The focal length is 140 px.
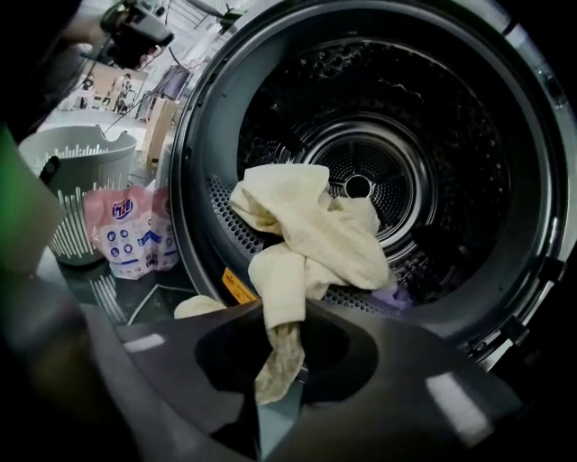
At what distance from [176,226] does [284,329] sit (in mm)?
173

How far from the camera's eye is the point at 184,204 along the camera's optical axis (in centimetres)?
14.6

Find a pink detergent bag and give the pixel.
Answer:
(127, 230)

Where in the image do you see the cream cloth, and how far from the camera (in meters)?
(311,235), 0.128 meters

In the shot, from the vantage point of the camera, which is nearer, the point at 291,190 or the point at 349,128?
the point at 291,190

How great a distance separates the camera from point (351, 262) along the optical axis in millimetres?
126

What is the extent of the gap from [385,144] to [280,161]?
40.2cm

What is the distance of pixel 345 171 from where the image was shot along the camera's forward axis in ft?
1.566

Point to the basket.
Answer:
(77, 172)

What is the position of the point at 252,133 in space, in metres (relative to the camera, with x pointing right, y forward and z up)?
(-0.094, 0.310, 0.264)

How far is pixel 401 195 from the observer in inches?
16.18

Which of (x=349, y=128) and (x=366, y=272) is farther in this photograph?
(x=349, y=128)

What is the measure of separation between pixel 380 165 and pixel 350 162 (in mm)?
113

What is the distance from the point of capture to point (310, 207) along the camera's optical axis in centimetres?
13.2

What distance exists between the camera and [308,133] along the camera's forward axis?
0.463m

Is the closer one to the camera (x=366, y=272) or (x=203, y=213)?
(x=366, y=272)

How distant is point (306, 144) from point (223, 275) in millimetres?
548

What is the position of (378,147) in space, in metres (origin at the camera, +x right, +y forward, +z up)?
(0.333, 0.407, 0.317)

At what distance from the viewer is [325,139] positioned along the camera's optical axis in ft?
1.529

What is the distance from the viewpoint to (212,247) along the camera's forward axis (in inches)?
5.51
